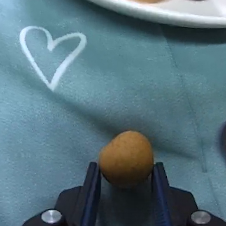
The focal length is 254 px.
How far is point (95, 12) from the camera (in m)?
0.164
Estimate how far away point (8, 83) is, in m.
0.142
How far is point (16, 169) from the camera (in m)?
0.127
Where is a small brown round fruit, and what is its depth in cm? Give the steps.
Location: (125, 159)
Endpoints: (106, 179), (149, 141)
Size in the image = √((149 - 106)² + (179 - 141)²) = 57 px
Physical size ≈ 2.7 cm
Depth = focal length · physical size / size in the image = 254 · 2.7 / 57 = 12.0 cm
